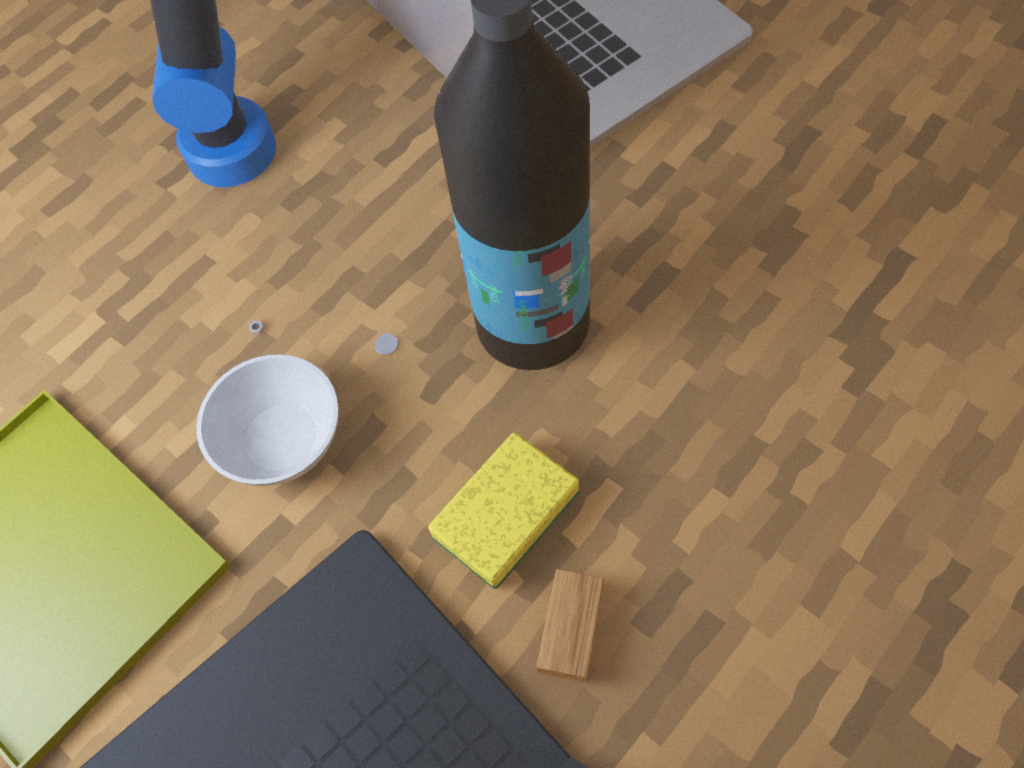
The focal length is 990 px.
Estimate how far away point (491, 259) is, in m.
0.621
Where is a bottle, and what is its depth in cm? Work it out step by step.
Location: (519, 186)
Edges: (447, 185), (589, 185)
Size in the image = 589 − 447 = 142 px
Physical size ≈ 8.4 cm
Distance from the camera = focal length × physical size ÷ size in the image = 990 × 8.4 ÷ 142 = 58.6 cm
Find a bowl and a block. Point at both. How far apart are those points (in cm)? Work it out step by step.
Bowl: pixel (268, 420), depth ≈ 73.5 cm
Block: pixel (570, 626), depth ≈ 63.6 cm
Gap in the image plane ≈ 25.3 cm
Depth gap = 73.5 − 63.6 = 9.9 cm
Total distance = √(gap in the image plane² + depth gap²) = √(25.3² + 9.9²) = 27.2 cm
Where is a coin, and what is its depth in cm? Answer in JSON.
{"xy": [386, 344], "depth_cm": 76.0}
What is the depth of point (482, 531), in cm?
66.3
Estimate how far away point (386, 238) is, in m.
0.808
